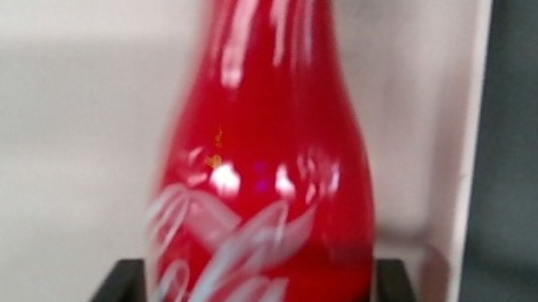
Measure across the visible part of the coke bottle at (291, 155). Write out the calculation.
True size: about 4.3 cm
Opposite edges: (166, 155), (366, 155)
Size in the image = 366 - 166 = 200 px
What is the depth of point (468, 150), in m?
0.171
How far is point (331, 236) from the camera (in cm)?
12.4
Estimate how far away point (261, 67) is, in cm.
12.1
